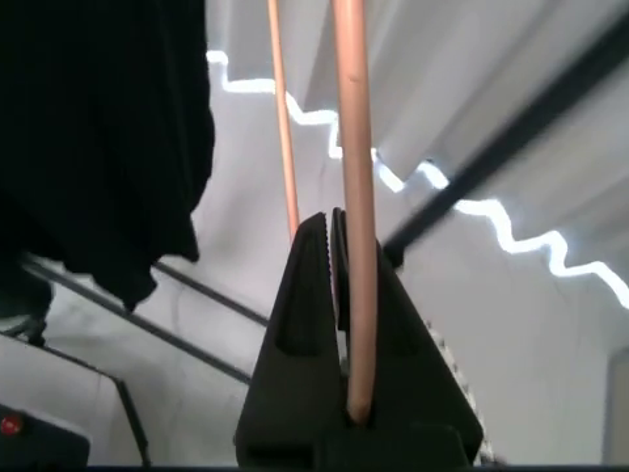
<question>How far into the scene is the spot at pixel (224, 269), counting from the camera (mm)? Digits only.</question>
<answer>1116</answer>
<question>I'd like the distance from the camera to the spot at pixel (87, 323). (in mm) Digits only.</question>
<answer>979</answer>
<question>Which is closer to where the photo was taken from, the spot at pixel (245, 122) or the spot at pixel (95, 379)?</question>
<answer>spot at pixel (95, 379)</answer>
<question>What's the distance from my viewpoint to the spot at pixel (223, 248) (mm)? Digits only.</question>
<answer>1134</answer>
